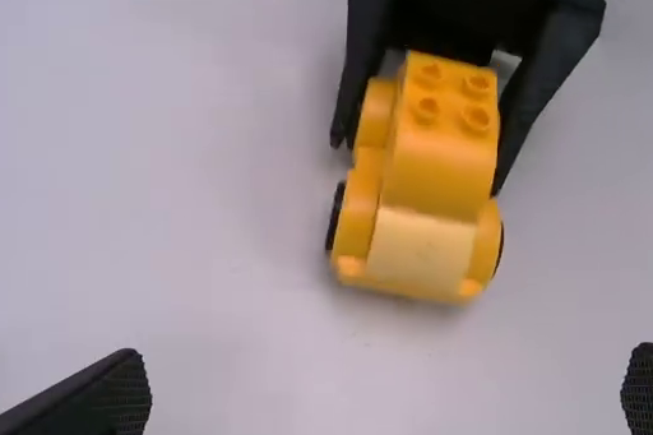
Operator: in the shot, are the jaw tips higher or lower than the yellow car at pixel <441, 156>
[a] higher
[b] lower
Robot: b
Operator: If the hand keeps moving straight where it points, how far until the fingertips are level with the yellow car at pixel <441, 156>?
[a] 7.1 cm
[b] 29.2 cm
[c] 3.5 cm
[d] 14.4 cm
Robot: a
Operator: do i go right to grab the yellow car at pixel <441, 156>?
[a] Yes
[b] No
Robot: a
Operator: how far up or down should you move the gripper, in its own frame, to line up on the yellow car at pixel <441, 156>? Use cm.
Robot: Up: 1.6 cm.
